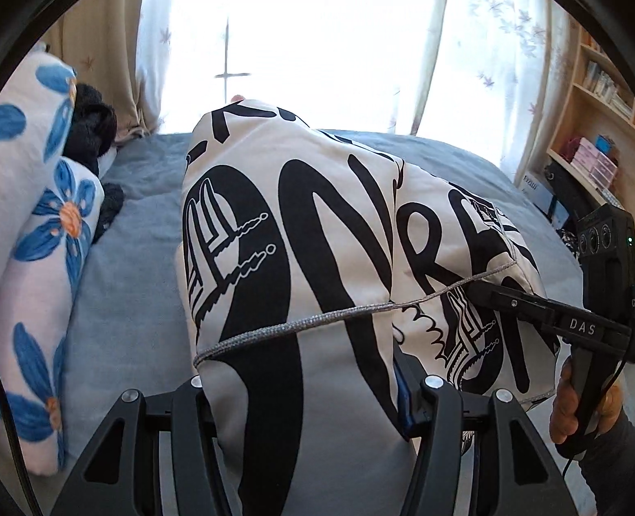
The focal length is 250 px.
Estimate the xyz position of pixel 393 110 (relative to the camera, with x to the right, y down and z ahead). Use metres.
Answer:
(0.295, -0.572, 0.823)

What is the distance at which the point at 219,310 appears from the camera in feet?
0.27

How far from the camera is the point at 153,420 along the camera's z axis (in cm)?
5.7

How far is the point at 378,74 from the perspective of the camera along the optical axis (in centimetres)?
70.9

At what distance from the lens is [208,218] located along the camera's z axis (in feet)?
0.33

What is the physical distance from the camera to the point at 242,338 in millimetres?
75

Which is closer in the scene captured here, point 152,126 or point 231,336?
point 231,336

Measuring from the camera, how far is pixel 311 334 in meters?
0.08

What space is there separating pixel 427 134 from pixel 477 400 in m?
1.10

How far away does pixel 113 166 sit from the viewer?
0.53 metres

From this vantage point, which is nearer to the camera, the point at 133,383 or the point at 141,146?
the point at 133,383

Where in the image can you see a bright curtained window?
(314, 54)

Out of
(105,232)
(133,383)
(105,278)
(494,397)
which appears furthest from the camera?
(105,232)

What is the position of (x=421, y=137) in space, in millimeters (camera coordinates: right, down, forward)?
(420, -492, 877)

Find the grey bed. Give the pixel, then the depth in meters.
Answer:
(131,286), 0.323 meters

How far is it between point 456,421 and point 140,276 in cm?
43.7

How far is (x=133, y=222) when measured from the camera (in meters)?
0.41

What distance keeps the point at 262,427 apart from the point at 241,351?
2.6 cm

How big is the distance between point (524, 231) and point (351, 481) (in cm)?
84.4
